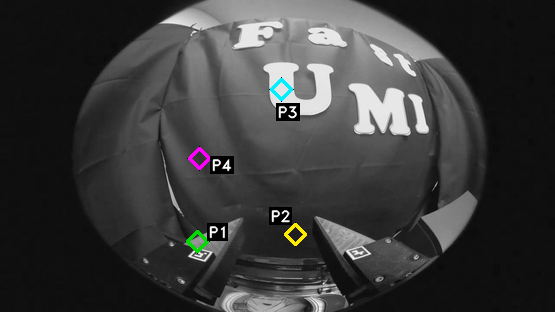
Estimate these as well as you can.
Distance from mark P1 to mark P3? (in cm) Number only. 64.0
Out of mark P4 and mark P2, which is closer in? mark P4
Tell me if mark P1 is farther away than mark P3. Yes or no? no
